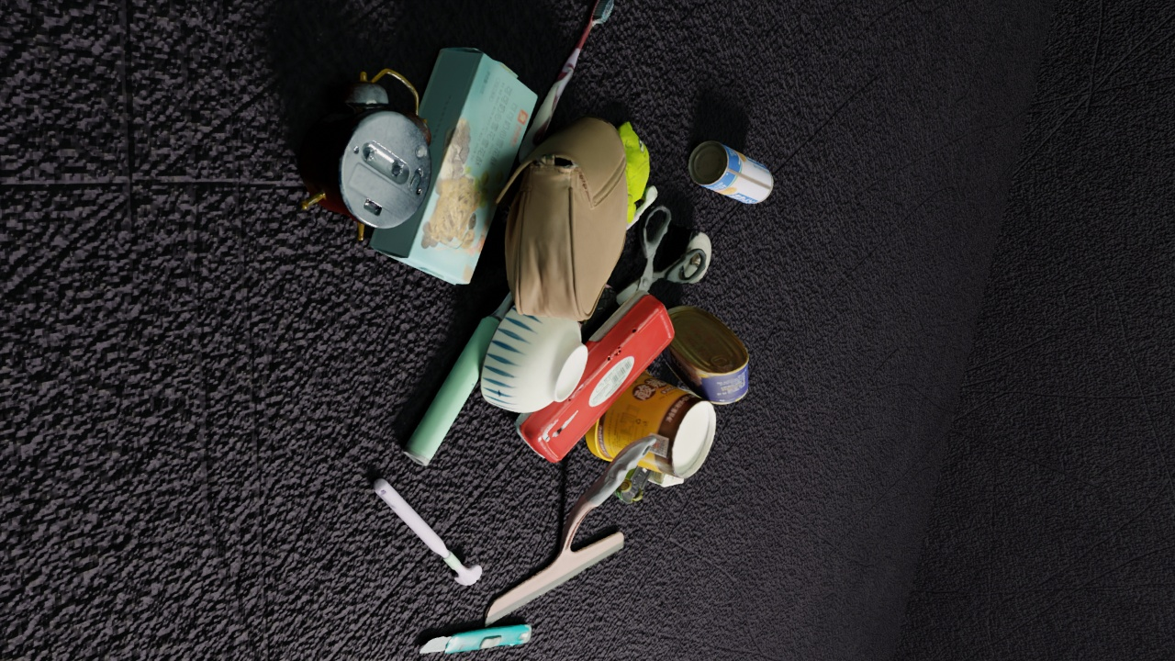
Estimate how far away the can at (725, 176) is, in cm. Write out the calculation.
Endpoints: (690, 155), (771, 192)
Real span ≈ 11.0 cm
Span in the image = sqrt((771 - 690)^2 + (192 - 155)^2) = 89 px
Focal length ≈ 840 px
Distance = focal length * real span / span in the image = 840 * 11.0 / 89 = 103.8 cm
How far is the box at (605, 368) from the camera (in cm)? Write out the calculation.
Endpoints: (663, 304), (531, 447)
Real span ≈ 20.4 cm
Span in the image = sqrt((663 - 531)^2 + (447 - 304)^2) = 195 px
Distance = focal length * real span / span in the image = 840 * 20.4 / 195 = 87.9 cm
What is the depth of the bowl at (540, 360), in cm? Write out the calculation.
Endpoints: (484, 359), (587, 358)
Real span ≈ 9.8 cm
Span in the image = sqrt((587 - 484)^2 + (359 - 358)^2) = 103 px
Distance = focal length * real span / span in the image = 840 * 9.8 / 103 = 79.9 cm
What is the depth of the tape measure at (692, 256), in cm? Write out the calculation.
Endpoints: (705, 233), (665, 280)
Real span ≈ 7.5 cm
Span in the image = sqrt((705 - 665)^2 + (280 - 233)^2) = 62 px
Distance = focal length * real span / span in the image = 840 * 7.5 / 62 = 101.6 cm
